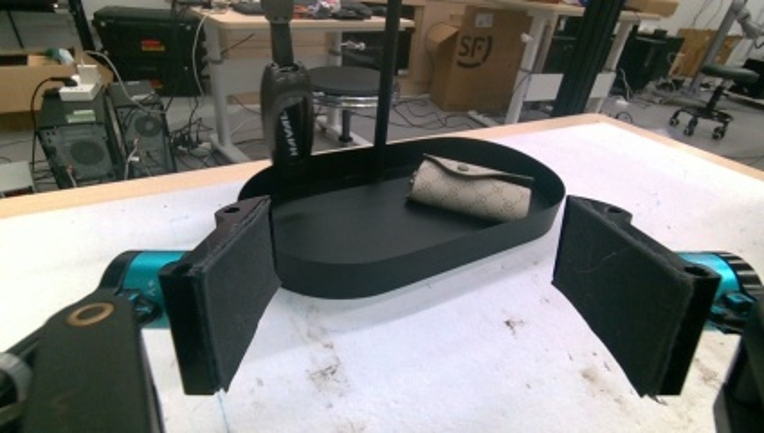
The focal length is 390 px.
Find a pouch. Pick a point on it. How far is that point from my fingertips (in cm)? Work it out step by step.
Where the fingertips would meet: at (417, 238), depth ~ 11.2 cm
Pouch: at (469, 184), depth ~ 34.4 cm
Ahead = object depth - fingertip depth = 34.4 - 11.2 = 23.2 cm
Right of the fingertips ~ 6.7 cm
Down from the fingertips ~ -3.3 cm
Straight-line distance = sqrt(ahead**2 + right**2 + down**2) = sqrt(23.2**2 + 6.7**2 + (-3.3)**2) = 24.4 cm
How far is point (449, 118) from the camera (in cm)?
271.5
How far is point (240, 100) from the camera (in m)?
2.425
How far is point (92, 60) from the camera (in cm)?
205.4
